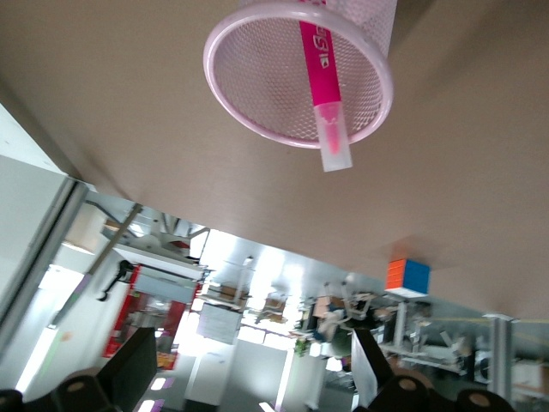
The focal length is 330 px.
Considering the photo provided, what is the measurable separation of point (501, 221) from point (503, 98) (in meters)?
0.232

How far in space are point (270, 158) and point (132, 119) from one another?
17.7 centimetres

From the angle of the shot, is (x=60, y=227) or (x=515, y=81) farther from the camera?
(x=60, y=227)

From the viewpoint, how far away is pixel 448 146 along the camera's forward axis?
1.014 ft

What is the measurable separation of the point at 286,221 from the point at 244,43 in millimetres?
458

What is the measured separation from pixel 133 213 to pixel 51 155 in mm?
203

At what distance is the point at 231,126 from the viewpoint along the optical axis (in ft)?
1.212

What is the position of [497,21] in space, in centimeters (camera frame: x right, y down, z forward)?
(12.9, -11.1, 19.4)

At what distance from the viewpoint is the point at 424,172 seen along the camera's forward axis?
1.177 feet

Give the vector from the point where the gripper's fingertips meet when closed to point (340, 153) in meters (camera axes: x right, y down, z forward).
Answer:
(0.042, -0.091, 0.005)

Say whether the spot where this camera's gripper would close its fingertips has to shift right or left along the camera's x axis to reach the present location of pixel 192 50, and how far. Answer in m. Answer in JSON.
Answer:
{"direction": "left", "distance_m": 0.060}

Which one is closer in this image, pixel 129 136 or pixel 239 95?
pixel 239 95

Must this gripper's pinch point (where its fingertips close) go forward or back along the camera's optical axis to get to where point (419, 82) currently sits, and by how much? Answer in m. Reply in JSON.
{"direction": "forward", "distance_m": 0.084}

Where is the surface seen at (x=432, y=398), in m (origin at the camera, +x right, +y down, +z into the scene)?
(0.047, 0.058, 0.100)

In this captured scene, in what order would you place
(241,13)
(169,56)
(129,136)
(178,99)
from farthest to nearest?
1. (129,136)
2. (178,99)
3. (169,56)
4. (241,13)

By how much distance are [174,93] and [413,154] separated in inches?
9.82

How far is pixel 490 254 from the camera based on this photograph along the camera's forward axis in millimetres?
528

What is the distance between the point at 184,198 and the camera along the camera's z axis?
645mm

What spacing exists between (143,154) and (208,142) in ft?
0.468

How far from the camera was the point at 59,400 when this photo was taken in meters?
0.098

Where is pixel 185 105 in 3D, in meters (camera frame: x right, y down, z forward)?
(-0.097, -0.111, 0.351)

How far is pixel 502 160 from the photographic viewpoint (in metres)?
0.307

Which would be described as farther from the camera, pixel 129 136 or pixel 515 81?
pixel 129 136

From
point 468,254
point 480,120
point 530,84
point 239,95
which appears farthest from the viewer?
point 468,254

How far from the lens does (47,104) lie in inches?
16.79

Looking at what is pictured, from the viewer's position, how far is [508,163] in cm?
31.0

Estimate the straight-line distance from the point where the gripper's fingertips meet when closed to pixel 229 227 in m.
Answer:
0.614
